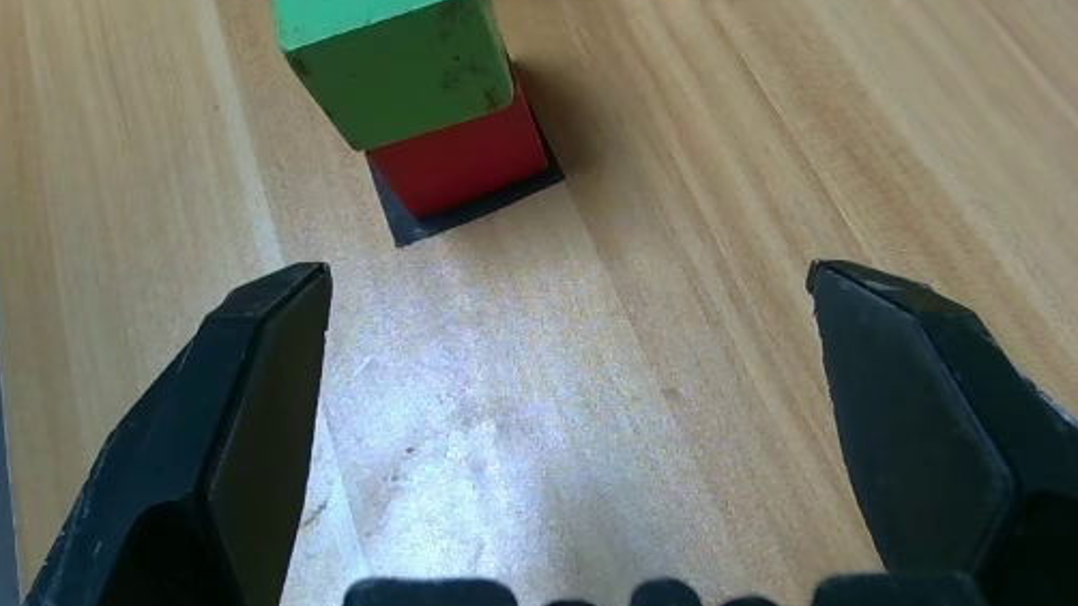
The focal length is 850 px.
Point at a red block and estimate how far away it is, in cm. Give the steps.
Location: (443, 168)
Opposite edges: (396, 194), (531, 119)
Apparent span = sqrt((531 - 396)^2 + (194 - 119)^2) = 154 px
Real span: about 3.9 cm
Depth = focal length * real span / apparent span = 850 * 3.9 / 154 = 21.5 cm
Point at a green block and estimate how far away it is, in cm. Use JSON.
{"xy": [387, 24], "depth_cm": 15.8}
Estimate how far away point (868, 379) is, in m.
0.11
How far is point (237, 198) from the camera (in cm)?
24.9
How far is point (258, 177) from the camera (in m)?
0.25
